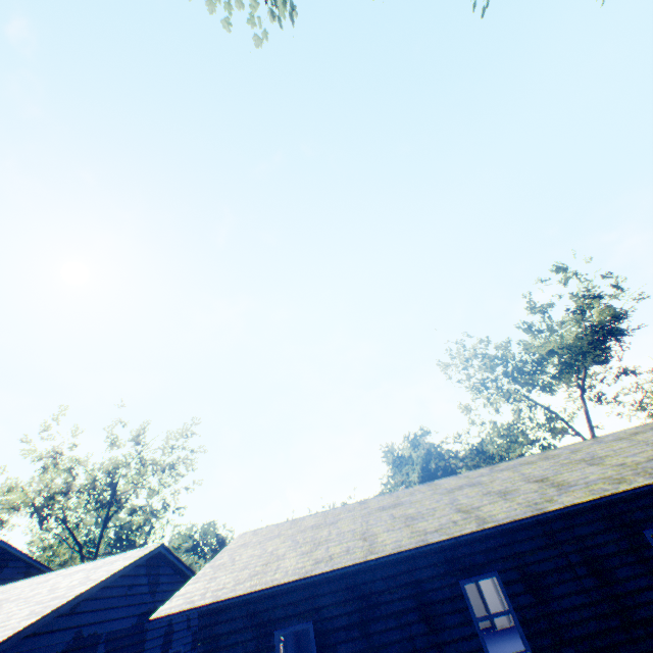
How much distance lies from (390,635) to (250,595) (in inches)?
143

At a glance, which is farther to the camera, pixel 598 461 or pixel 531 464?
pixel 531 464

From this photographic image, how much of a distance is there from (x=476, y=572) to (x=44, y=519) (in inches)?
1387

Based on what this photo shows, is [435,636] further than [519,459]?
No

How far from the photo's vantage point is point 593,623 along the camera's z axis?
7.74 m

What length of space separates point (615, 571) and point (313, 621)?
25.5ft

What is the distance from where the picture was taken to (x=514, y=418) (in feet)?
94.9

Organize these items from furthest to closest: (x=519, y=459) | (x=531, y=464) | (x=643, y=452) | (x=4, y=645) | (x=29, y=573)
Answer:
(x=29, y=573) → (x=519, y=459) → (x=531, y=464) → (x=643, y=452) → (x=4, y=645)

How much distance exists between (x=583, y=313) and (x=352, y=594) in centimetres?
2698

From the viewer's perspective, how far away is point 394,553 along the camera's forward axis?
26.5ft

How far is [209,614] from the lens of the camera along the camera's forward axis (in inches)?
352

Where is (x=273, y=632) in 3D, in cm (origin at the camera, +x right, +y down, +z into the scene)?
(-137, 798, 852)

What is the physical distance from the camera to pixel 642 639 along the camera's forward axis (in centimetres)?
748

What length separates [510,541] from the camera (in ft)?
29.1

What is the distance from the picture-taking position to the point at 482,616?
26.6ft

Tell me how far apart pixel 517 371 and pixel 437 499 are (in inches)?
897

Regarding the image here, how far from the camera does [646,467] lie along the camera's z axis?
360 inches

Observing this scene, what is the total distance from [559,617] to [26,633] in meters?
12.4

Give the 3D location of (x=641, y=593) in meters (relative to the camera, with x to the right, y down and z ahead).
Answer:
(7.63, 6.46, 7.91)

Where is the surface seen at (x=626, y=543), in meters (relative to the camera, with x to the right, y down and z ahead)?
(7.81, 5.63, 8.48)

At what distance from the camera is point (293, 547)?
34.6ft

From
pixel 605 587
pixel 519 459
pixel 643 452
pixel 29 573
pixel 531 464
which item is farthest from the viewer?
pixel 29 573

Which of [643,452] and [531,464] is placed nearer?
[643,452]
